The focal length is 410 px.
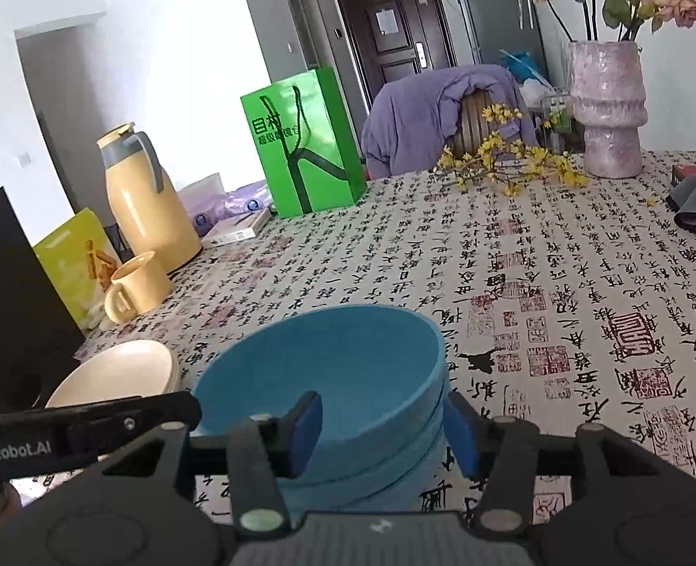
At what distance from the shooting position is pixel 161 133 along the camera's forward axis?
3169 millimetres

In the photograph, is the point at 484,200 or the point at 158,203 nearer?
the point at 484,200

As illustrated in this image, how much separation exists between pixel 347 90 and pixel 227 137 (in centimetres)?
187.3

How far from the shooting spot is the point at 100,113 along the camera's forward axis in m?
3.180

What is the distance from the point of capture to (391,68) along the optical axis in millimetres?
4467

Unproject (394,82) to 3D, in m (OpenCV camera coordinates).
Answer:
(0.148, -0.699, 1.287)

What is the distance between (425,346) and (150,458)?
164mm

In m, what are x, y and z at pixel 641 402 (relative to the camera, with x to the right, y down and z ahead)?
(0.218, 0.087, 0.237)

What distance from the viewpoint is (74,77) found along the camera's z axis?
3.002 meters

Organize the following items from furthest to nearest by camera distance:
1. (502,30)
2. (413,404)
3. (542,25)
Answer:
(502,30)
(542,25)
(413,404)

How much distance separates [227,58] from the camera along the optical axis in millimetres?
2675

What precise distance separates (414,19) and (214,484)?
16.653 ft

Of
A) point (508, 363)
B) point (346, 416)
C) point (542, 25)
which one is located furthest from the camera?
point (542, 25)

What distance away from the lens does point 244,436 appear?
0.086 m

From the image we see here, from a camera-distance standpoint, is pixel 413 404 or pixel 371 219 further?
pixel 371 219

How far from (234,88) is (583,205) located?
2.947 m

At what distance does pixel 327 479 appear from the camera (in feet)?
0.497

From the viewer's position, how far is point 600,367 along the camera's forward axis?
0.277 metres

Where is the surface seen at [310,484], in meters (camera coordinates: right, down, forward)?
(-0.017, 0.082, 0.152)

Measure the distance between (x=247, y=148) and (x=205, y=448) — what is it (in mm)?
3266

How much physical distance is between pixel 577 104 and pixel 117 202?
864 mm

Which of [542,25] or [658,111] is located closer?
[658,111]

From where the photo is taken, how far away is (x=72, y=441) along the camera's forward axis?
0.112 meters
